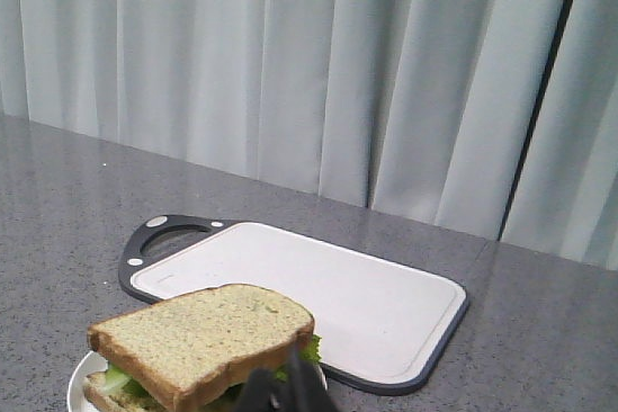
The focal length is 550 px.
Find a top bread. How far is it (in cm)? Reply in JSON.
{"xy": [195, 343], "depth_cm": 36.9}
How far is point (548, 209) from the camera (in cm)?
73.8
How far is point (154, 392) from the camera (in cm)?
33.8
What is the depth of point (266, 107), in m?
0.88
